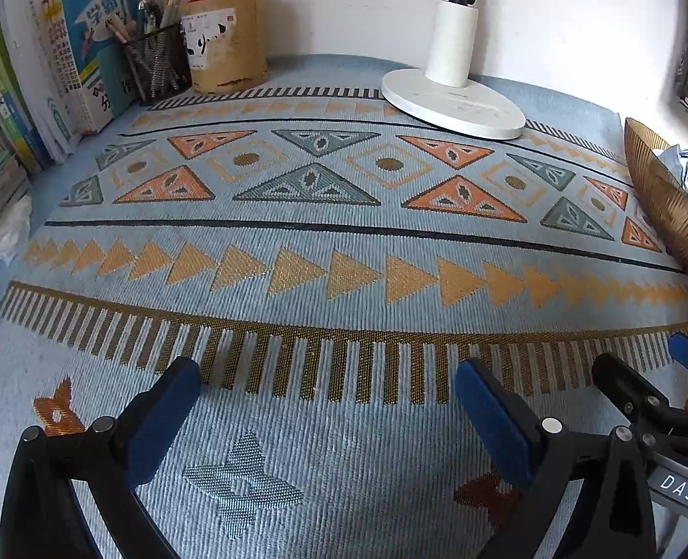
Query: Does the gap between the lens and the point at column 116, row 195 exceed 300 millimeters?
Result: nope
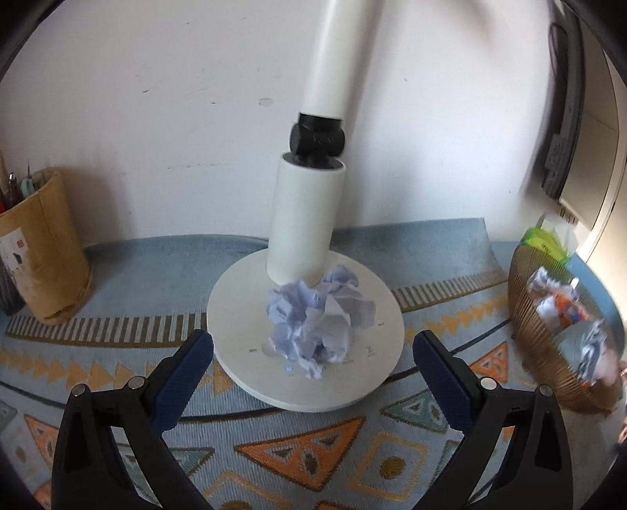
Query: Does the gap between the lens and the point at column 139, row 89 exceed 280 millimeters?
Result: nope
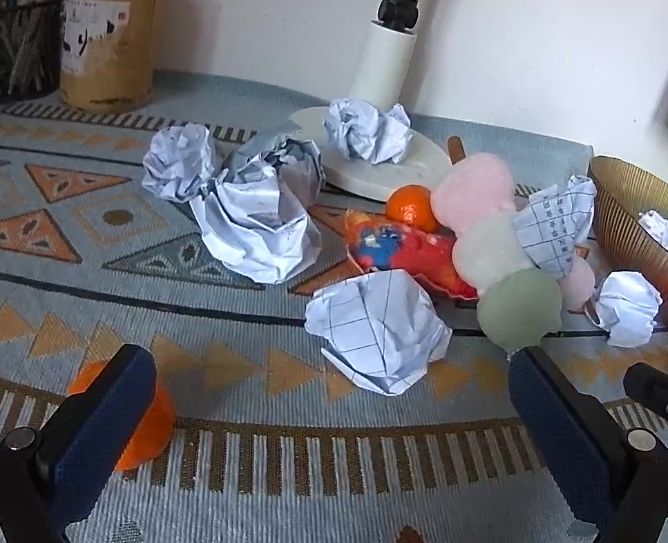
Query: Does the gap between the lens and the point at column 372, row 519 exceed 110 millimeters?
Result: yep
